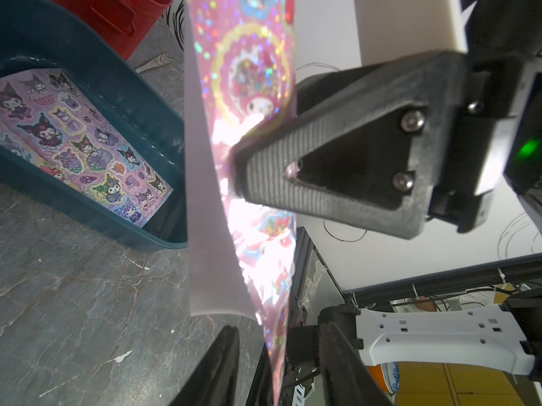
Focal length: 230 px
(1) Need the left-right offset of the dark teal storage box near (13, 36) wrt the fingertips. (Unit: centimetres)
Solution: Left 24.4 centimeters
(2) pointing at the lilac sticker sheet near (33, 100): required horizontal and vertical move
(Unit: centimetres)
Solution: Left 24.2 centimeters, up 7.4 centimeters
(3) Along the tool's pointing axis, how far past the tip is the lilac sticker sheet near (33, 100) in centimetres?
Solution: Approximately 18.2 centimeters
(4) In the approach direction, what's the distance between the fingertips and the dark teal storage box near (13, 36) in centimetres?
Solution: Approximately 19.1 centimeters
(5) by how far is the dark teal storage box near (13, 36) above or below the gripper axis in the wrist cam image
(Unit: centimetres)
Solution: Up 12.5 centimeters
